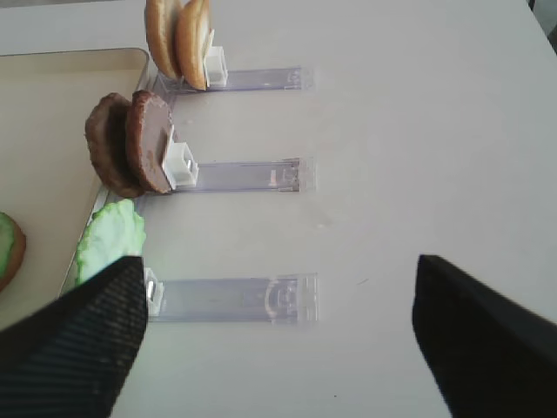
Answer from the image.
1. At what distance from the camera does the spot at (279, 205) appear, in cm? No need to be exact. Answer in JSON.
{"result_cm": 39}
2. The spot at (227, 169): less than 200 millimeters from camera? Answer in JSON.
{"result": false}
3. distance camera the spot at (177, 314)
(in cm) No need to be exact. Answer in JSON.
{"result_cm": 34}
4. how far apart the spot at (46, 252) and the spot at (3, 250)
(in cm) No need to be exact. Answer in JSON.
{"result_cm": 3}
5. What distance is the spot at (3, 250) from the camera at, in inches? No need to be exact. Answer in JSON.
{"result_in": 14}
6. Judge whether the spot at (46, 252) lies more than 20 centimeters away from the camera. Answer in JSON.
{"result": true}
